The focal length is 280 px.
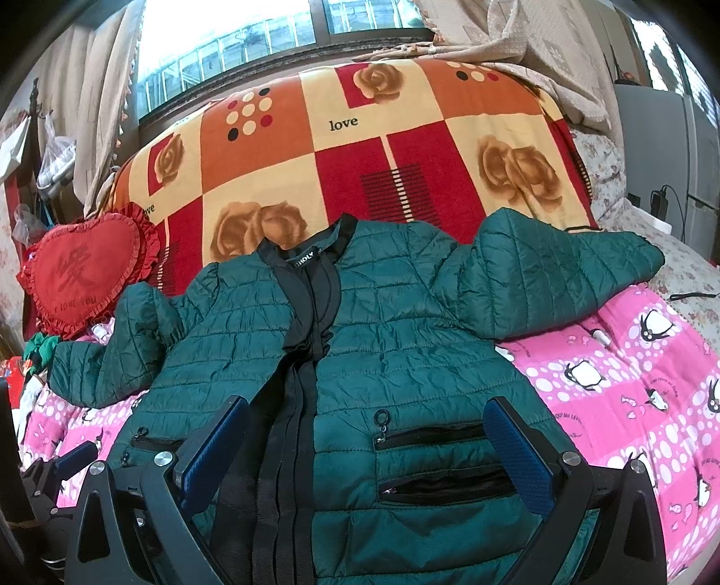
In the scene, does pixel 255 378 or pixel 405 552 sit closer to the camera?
pixel 405 552

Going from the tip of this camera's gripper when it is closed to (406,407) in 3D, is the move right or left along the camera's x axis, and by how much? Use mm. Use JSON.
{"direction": "right", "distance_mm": 35}

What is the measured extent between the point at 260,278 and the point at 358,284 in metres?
0.170

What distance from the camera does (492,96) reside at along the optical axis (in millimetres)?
399

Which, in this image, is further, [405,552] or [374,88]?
[374,88]

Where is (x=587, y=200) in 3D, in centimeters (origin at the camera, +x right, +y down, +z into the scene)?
(46.2, -24.2, 38.9)

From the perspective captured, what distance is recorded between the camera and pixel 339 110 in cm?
43.7

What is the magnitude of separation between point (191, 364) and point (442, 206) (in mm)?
465

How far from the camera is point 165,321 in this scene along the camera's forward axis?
347mm

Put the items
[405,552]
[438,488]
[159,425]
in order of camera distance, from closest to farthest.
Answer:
[405,552], [438,488], [159,425]

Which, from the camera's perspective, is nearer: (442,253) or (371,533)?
(371,533)

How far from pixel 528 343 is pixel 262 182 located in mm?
524

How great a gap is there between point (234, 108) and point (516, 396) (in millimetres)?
730

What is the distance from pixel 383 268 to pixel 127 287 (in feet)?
1.385

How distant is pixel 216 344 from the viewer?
34.3cm

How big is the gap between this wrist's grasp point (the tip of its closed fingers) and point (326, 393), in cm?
13.0

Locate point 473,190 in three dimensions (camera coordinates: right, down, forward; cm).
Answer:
(19.9, -22.9, 43.3)

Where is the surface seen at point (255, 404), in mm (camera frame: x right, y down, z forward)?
(-98, 79, 233)

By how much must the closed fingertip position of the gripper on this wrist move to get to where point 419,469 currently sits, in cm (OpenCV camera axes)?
(3.9, 6.8, 4.0)

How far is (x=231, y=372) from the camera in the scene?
29.6cm

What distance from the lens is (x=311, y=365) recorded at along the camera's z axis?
28.8 cm

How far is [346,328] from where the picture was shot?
345 mm

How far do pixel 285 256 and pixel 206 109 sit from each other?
48.7 centimetres

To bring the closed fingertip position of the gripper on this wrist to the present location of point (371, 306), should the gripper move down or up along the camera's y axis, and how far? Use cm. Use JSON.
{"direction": "up", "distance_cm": 5.2}

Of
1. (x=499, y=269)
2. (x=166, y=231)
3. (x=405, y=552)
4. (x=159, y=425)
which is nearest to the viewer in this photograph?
(x=405, y=552)

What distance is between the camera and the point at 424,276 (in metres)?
0.373

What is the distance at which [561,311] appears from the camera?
29.7cm
